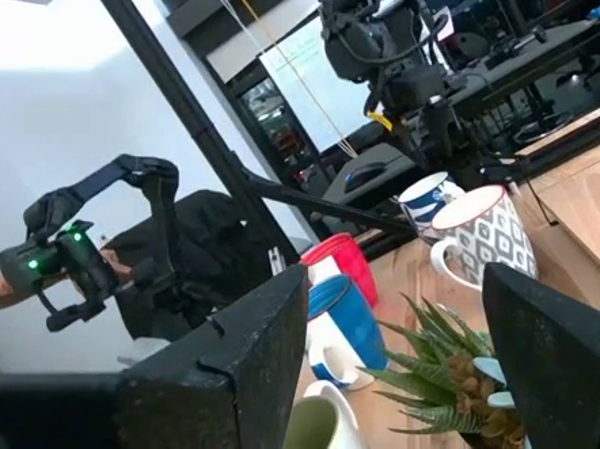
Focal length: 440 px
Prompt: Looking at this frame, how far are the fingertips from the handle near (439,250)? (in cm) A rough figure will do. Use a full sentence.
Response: Right now, the handle near (439,250) is 34 cm from the gripper tips.

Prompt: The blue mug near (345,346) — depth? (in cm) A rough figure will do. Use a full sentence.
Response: Relative to the camera, the blue mug near (345,346) sits at a depth of 44 cm.

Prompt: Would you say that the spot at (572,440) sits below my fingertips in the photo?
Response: Yes.

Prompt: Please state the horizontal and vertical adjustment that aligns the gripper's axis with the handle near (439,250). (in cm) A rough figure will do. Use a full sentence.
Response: To center the handle near (439,250) on the tool axis, the gripper moves 7 cm right and 14 cm down.

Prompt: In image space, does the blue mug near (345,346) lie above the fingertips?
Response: No.

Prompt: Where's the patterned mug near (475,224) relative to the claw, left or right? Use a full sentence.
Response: Relative to the gripper, the patterned mug near (475,224) is on the right.

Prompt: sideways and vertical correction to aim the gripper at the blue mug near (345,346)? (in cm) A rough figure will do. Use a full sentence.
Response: Before approaching the blue mug near (345,346), the arm must first move 2 cm left and 23 cm down.

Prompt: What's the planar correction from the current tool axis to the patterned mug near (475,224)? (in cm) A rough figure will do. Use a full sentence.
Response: The sideways and vertical offset from the gripper's axis to the patterned mug near (475,224) is 10 cm right and 11 cm down.

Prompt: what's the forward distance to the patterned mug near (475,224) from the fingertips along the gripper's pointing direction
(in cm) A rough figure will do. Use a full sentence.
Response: The axial distance from the jaws to the patterned mug near (475,224) is 30 cm.

